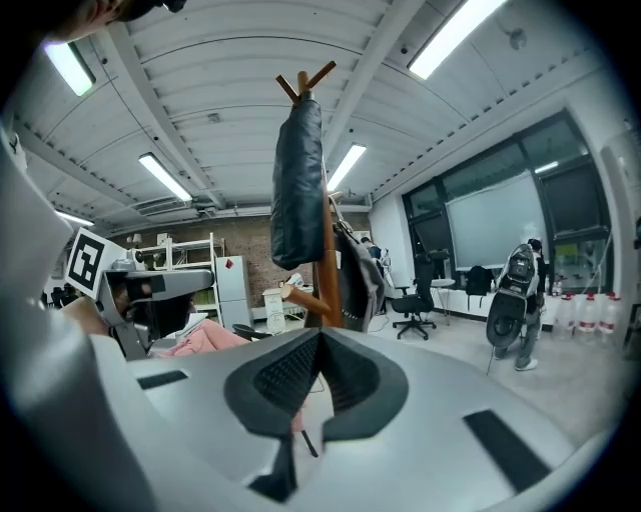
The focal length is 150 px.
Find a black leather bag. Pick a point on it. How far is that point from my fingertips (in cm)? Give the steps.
Where the fingertips would meet: pixel (311, 324), depth ≈ 10.7 cm
Black leather bag: pixel (296, 200), depth ≈ 16.0 cm
Forward = object depth - fingertip depth = 16.0 - 10.7 = 5.3 cm
Right of the fingertips ≈ -2.0 cm
Down from the fingertips ≈ -11.1 cm
Total distance = √(forward² + right² + down²) = √(5.3² + (-2.0)² + (-11.1)²) = 12.5 cm
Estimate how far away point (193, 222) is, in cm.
271.6
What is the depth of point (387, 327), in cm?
200.4
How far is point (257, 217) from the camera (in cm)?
308.8
